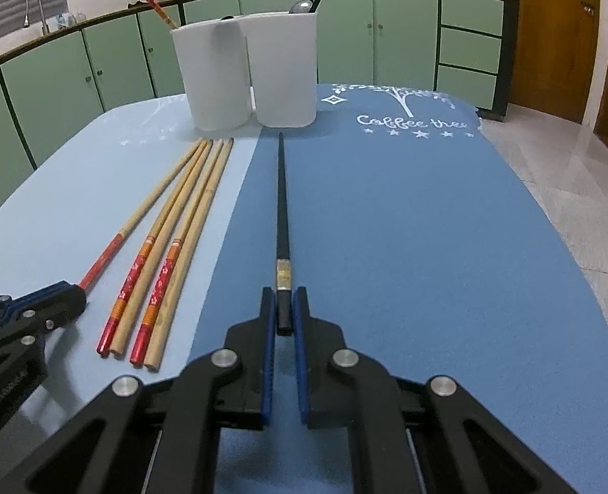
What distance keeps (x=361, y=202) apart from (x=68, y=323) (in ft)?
0.696

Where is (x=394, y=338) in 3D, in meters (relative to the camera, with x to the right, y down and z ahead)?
(0.044, 0.045, 0.145)

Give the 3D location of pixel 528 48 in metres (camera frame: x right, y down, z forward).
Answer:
(1.683, -1.374, 1.515)

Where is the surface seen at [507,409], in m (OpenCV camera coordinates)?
(0.094, 0.077, 0.110)

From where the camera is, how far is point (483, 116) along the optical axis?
1571mm

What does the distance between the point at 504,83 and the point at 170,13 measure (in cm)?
215.9

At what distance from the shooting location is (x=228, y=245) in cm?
19.6

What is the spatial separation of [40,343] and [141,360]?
5.1 cm

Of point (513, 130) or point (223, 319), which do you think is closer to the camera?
point (223, 319)

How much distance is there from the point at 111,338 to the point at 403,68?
6.224 ft

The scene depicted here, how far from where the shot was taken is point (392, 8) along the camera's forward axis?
1.314 meters

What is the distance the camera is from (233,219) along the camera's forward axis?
0.213 m

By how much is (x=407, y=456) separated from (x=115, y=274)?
0.633 ft

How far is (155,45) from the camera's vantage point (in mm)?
1529

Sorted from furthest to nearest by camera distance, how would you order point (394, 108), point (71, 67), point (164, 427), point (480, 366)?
point (71, 67), point (394, 108), point (480, 366), point (164, 427)

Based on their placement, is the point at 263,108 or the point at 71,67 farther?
the point at 71,67

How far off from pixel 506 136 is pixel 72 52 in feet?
7.594

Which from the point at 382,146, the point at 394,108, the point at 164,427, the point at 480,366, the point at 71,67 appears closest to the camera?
the point at 164,427

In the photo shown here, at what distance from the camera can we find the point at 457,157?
0.264m

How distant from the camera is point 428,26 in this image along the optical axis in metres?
1.321

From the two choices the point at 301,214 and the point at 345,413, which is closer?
the point at 345,413

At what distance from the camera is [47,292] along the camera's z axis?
13.7 centimetres

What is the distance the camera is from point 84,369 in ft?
0.425
